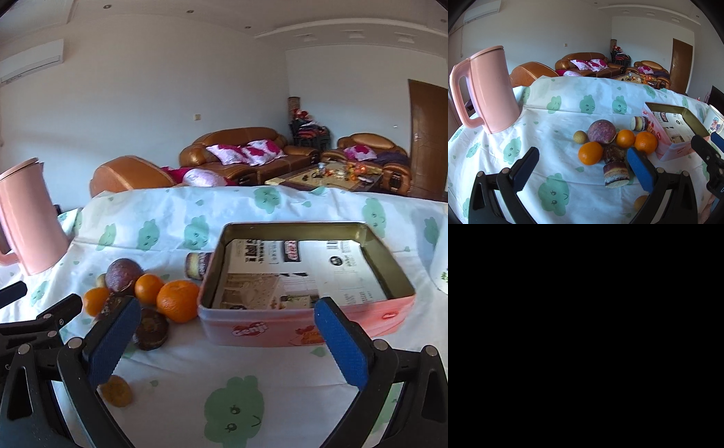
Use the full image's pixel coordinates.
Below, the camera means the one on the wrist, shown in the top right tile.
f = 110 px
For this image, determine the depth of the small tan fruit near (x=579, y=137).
18.7 centimetres
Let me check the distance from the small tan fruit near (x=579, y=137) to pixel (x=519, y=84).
147.1 centimetres
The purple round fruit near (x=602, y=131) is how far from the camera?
17.1 centimetres
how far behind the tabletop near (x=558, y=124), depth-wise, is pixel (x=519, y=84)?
100.7 centimetres
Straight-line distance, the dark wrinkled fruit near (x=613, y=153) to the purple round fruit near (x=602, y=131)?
4.2 centimetres
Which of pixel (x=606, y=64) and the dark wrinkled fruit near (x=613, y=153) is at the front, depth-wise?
the dark wrinkled fruit near (x=613, y=153)
